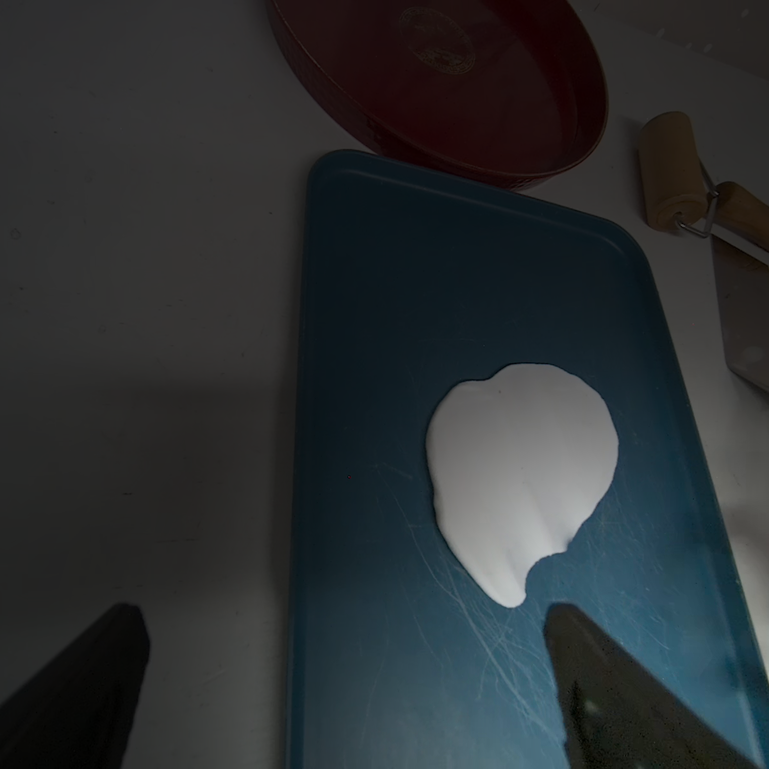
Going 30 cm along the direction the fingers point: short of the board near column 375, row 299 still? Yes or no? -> No.
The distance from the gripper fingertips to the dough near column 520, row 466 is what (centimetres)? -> 17.1 cm.
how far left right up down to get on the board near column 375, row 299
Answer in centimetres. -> Right: 1.5 cm / up: 1.2 cm.
